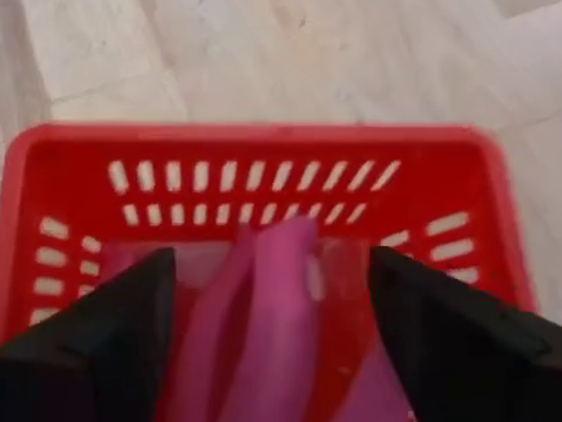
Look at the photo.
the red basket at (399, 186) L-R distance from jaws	3.5 cm to the right.
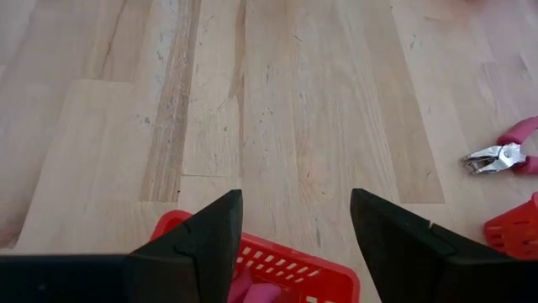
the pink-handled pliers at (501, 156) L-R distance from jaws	21.4 cm to the right.
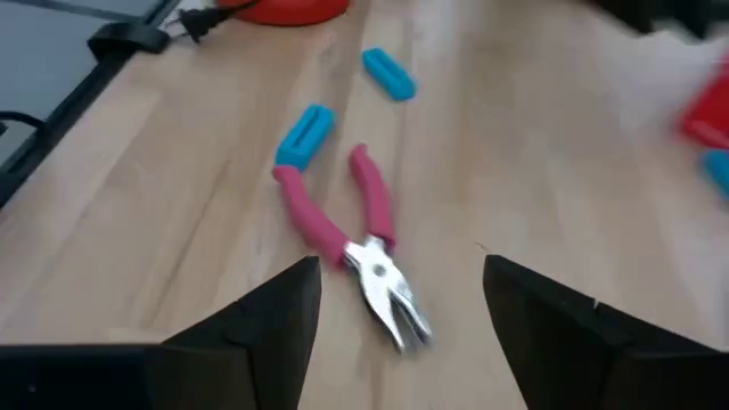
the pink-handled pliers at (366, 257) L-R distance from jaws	1.0 cm to the left.
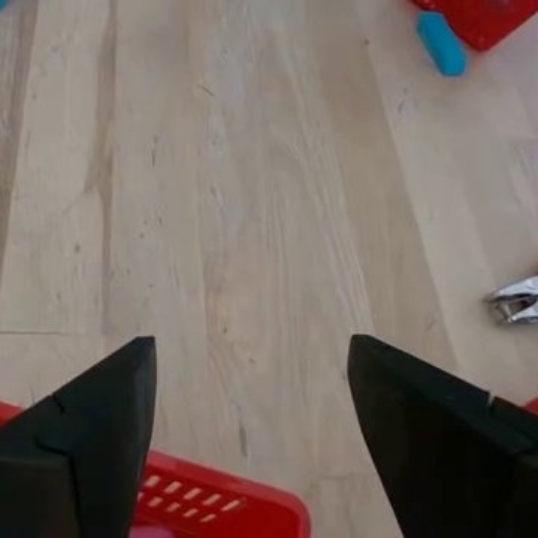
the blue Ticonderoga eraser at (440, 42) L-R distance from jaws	17.3 cm to the right.
